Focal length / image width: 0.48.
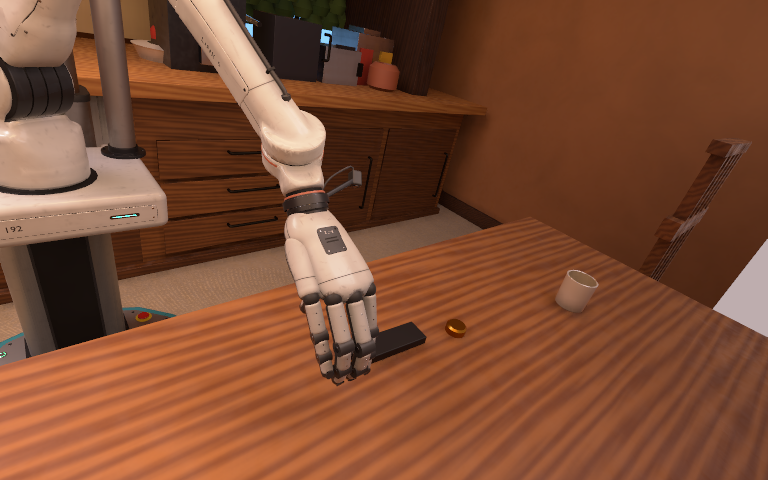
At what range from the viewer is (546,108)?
2.649 meters

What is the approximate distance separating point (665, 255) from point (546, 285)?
0.646 meters

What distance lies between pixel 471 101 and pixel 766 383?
264.0 centimetres

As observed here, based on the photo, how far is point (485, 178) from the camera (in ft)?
10.211

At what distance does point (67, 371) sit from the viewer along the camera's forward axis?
562 mm

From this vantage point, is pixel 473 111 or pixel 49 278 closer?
pixel 49 278

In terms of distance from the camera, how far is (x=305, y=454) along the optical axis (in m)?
0.526

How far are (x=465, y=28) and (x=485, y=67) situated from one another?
0.371m

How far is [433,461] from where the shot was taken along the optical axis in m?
0.555

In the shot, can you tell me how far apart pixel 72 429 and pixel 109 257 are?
2.305 ft

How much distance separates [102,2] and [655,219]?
2689mm

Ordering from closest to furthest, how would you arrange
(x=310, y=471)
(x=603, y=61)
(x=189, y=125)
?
(x=310, y=471)
(x=189, y=125)
(x=603, y=61)

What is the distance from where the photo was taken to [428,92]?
2.940 metres

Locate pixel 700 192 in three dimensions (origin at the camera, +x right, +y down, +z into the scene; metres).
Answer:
(1.003, -0.151, 1.212)

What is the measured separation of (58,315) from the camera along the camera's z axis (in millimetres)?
1043

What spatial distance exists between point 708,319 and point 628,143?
158.3cm

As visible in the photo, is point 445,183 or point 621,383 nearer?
point 621,383

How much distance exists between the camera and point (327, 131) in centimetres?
218.3

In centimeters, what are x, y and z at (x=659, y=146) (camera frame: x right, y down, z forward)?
(159.3, -54.1, 221.0)

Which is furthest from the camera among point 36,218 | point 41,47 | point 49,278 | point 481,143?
point 481,143

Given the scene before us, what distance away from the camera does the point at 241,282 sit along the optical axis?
6.468ft

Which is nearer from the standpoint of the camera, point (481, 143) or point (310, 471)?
point (310, 471)

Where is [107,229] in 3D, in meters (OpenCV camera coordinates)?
(-0.538, -0.020, 0.744)
